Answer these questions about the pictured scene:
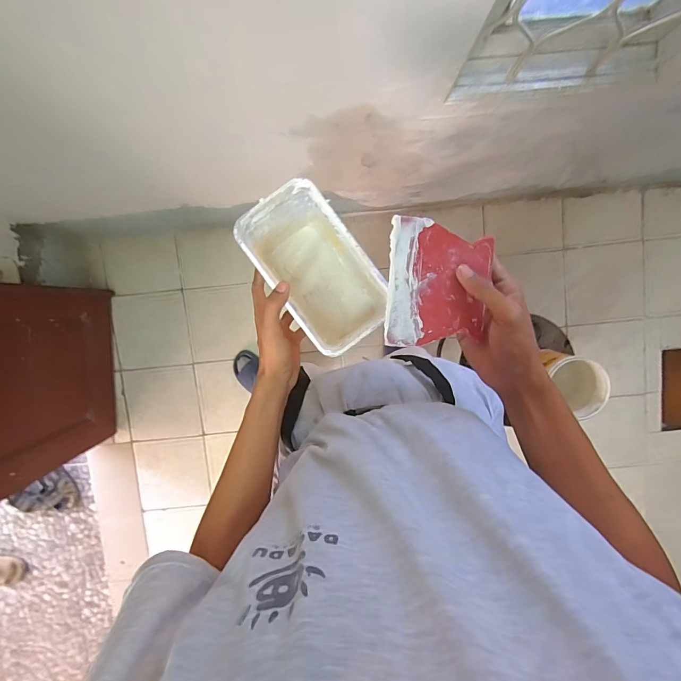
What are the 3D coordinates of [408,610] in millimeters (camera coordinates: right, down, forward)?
(36, 143, 201)

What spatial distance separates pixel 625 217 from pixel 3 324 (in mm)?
2160

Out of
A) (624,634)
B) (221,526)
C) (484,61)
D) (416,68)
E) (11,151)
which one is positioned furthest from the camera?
(11,151)

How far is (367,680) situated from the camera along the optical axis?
6.71 inches

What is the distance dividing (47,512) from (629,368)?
8.368 ft

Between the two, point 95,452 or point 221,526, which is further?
point 95,452

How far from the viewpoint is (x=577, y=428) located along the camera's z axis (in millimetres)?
376

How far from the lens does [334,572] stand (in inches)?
9.07

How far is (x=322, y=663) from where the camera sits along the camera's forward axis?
178mm

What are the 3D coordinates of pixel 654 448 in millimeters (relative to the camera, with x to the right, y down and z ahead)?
(1308, 450, 1582)

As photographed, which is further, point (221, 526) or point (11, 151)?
point (11, 151)

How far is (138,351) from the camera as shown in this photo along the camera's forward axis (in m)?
1.567

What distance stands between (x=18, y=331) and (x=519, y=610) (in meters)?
1.403

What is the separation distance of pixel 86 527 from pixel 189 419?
2.323 ft

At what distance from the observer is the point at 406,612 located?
0.201m

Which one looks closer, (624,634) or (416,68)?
(624,634)

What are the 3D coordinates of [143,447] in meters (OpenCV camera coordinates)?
(-0.830, 0.448, 1.597)

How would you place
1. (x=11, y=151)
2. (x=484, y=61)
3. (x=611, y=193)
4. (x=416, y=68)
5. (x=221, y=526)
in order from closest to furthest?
(x=221, y=526) → (x=416, y=68) → (x=484, y=61) → (x=11, y=151) → (x=611, y=193)

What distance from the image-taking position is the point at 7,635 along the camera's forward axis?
5.730 feet

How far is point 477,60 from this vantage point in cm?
71.6

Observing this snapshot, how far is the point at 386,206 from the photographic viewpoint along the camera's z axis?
58.22 inches

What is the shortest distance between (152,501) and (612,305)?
2083 mm

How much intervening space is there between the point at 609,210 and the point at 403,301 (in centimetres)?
156.3
